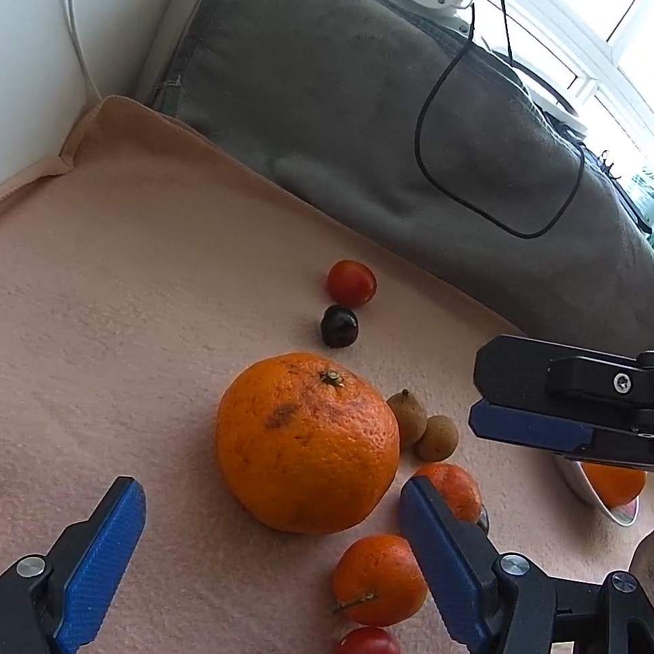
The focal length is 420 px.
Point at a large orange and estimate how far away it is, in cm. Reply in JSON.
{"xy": [306, 436], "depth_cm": 13.2}
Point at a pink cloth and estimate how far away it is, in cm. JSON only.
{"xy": [66, 345], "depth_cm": 16.1}
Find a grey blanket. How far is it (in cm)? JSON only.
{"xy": [309, 77], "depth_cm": 25.4}
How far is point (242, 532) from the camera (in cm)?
14.8
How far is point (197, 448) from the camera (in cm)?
16.2
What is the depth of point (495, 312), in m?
0.357
